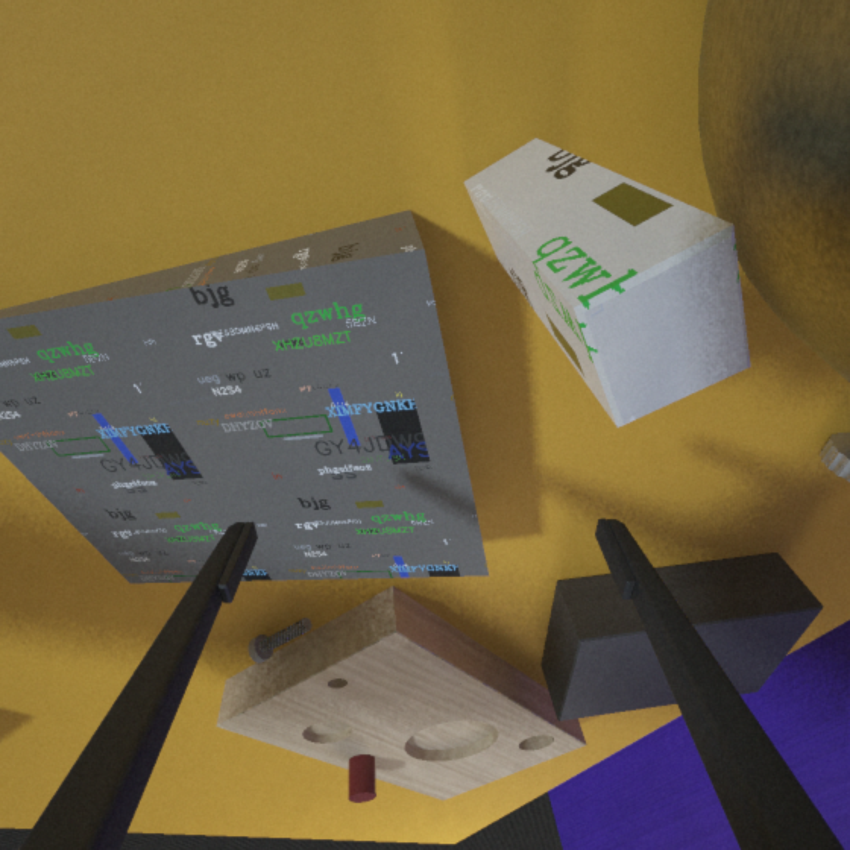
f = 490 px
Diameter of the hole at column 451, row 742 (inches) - 2.1 in
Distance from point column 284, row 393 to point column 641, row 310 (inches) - 3.6 in
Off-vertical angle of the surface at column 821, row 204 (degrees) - 0 deg
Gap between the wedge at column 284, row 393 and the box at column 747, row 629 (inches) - 2.7 in
